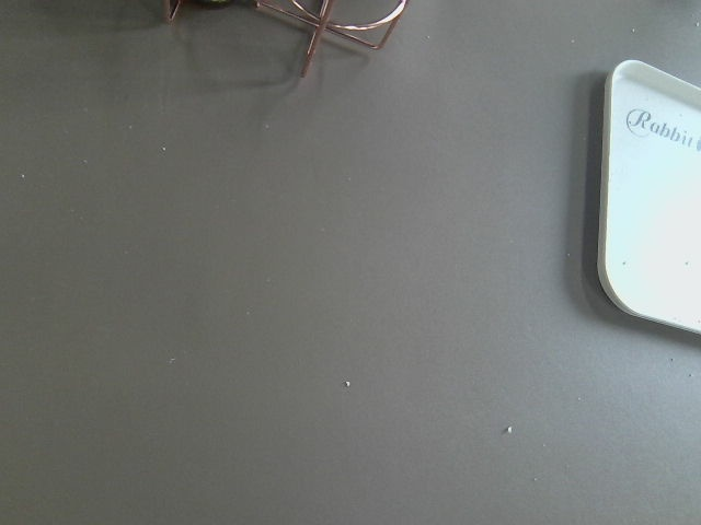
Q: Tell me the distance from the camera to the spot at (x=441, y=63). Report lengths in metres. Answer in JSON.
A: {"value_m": 0.379}
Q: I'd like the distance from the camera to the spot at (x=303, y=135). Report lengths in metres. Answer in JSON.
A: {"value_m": 0.331}
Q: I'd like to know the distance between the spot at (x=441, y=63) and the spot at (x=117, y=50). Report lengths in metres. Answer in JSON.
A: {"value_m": 0.221}
